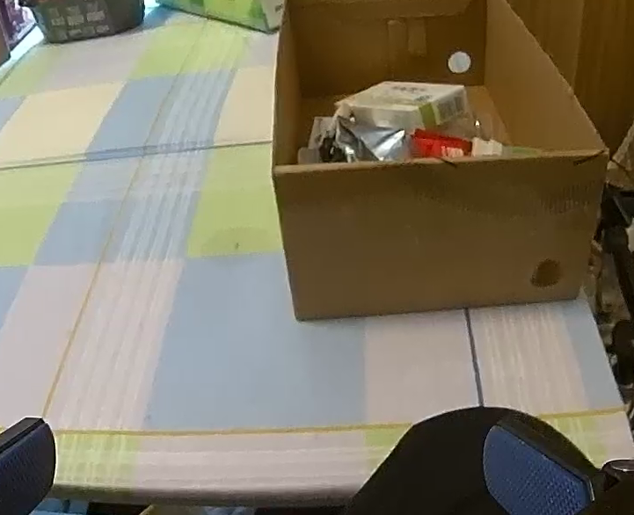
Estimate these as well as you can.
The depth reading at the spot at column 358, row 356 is 442 mm.
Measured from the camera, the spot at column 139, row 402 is 425 mm away.
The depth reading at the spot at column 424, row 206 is 401 mm.
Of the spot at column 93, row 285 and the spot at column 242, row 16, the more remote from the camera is the spot at column 242, row 16.
